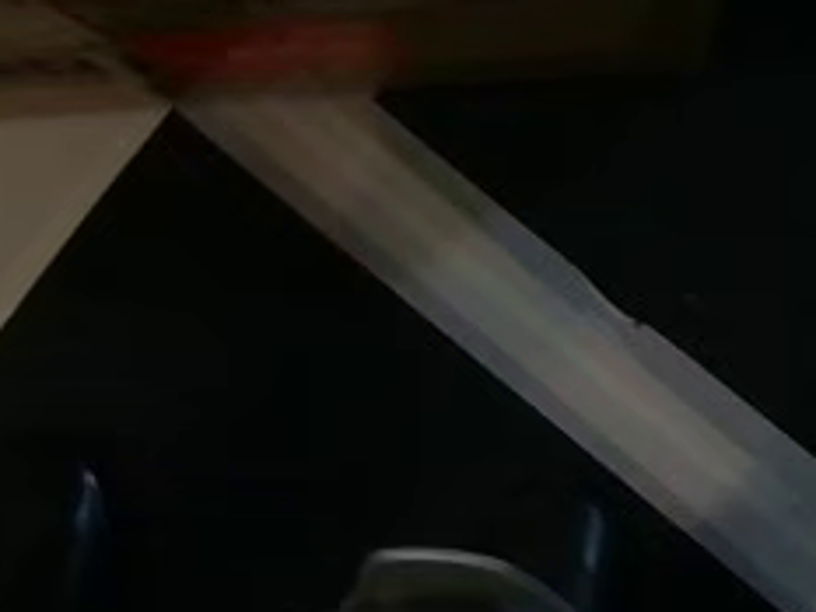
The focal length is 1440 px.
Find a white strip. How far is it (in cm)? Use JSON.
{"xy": [607, 379], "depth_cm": 64.5}
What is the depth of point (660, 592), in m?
0.651
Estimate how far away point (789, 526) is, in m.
0.646
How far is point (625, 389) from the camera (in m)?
0.645
